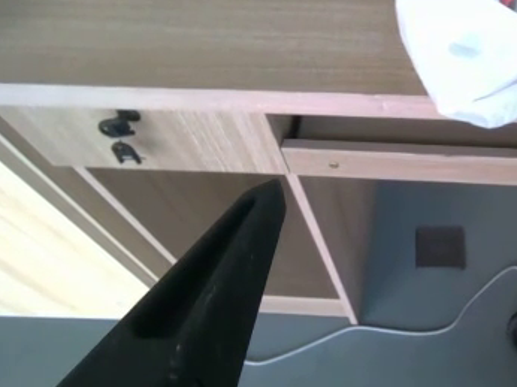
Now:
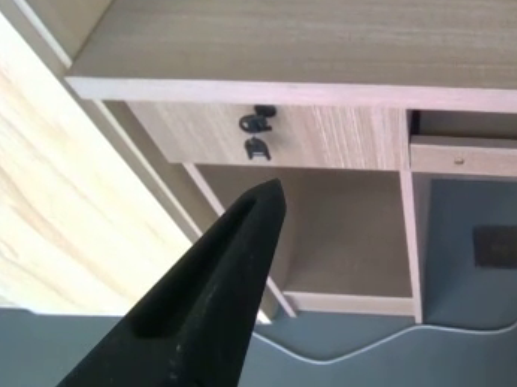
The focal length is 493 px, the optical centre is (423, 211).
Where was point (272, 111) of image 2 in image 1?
[136, 115]
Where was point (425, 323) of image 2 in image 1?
[360, 324]
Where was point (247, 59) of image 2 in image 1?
[101, 64]
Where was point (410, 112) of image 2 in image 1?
[270, 117]
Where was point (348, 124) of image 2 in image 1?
[214, 129]
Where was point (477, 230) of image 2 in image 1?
[419, 231]
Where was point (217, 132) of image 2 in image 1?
[90, 136]
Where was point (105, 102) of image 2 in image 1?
out of view
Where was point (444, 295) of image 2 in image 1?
[382, 295]
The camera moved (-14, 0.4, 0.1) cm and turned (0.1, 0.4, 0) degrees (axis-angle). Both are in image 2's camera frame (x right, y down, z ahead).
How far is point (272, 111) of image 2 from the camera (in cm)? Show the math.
Match in image 1: (136, 115)
Lens distortion: small
Corrected for the turn = (136, 115) rotated by (-0.1, -0.4, 0) degrees = (131, 116)
Parallax in x = 131 - 272 = -141 px
Pixels from centre = 131 - 423 = -292 px
Depth = (focal length * move right - pixels from centre * move ahead) / parallax = (493 * (-14) - (-292) * 0.1) / (-141) = (-6902 - (-29.2)) / (-141) = -6872.8 / (-141) = 48.7 cm
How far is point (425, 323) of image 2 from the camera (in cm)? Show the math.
Match in image 1: (360, 324)
Lens distortion: small
Corrected for the turn = (360, 324) rotated by (-0.1, -0.4, 0) degrees = (356, 325)
Parallax in x = 356 - 425 = -69 px
Pixels from centre = 356 - 423 = -67 px
Depth = (focal length * move right - pixels from centre * move ahead) / parallax = (493 * (-14) - (-67) * 0.1) / (-69) = (-6902 - (-6.7)) / (-69) = -6895.3 / (-69) = 99.9 cm
